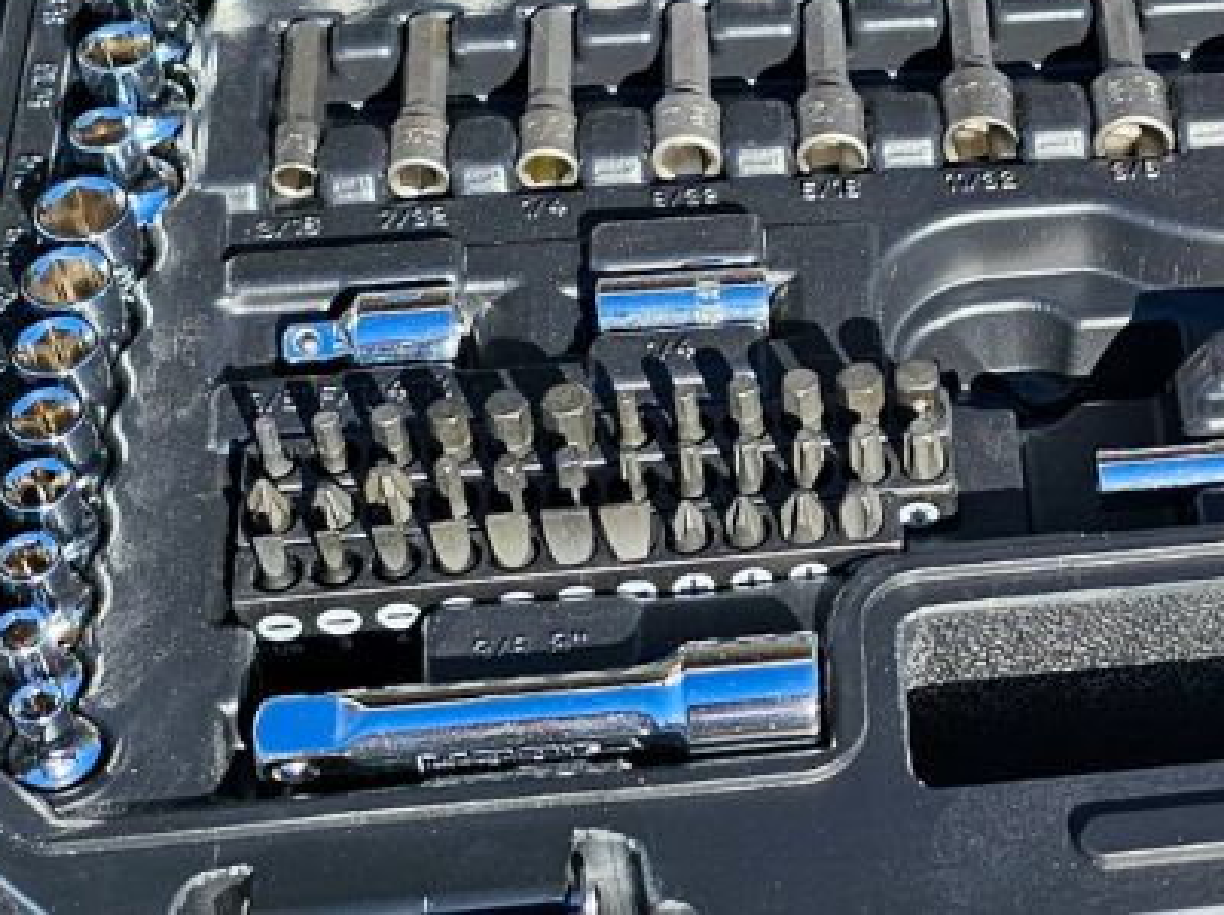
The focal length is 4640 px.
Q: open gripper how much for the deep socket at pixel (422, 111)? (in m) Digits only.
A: 0.009
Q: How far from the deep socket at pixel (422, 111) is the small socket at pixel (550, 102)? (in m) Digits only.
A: 0.023
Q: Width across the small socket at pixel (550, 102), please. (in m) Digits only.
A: 0.009
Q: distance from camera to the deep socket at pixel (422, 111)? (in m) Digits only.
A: 0.823
